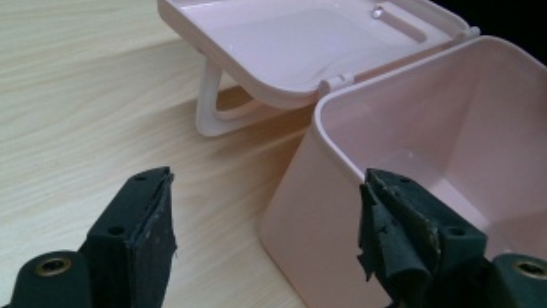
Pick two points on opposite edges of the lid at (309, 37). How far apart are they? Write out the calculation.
Physical size: about 21.3 cm
Endpoints: (184, 37), (468, 37)
Size in pixels = 468 - 184 = 284 px
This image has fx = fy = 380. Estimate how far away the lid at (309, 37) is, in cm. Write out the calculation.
Distance from the camera = focal length * physical size / size in pixels = 380 * 21.3 / 284 = 28.5 cm
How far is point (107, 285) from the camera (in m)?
0.07
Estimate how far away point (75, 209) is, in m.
0.27
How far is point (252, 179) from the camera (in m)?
0.32
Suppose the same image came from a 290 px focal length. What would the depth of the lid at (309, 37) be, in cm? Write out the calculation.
Distance from the camera = focal length * physical size / size in pixels = 290 * 21.3 / 284 = 21.8 cm
